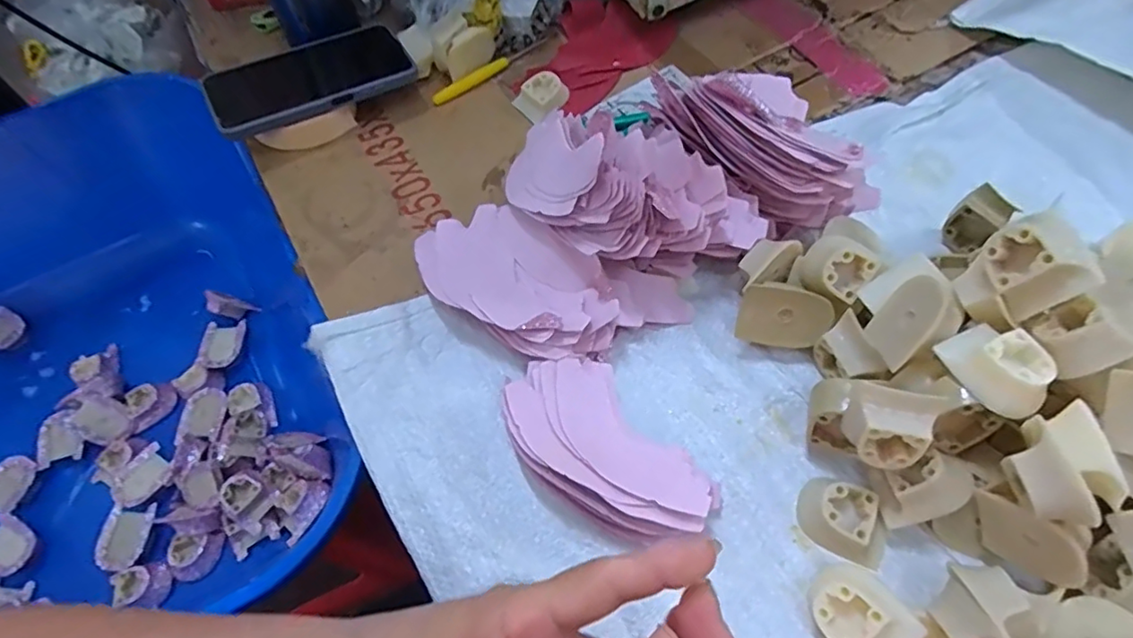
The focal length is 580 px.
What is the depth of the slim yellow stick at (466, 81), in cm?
53.2
